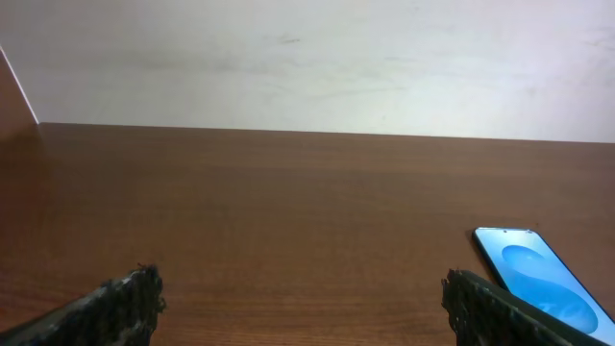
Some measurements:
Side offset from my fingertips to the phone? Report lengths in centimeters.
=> Right 22.8 cm
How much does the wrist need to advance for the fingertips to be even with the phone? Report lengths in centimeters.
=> 17.0 cm
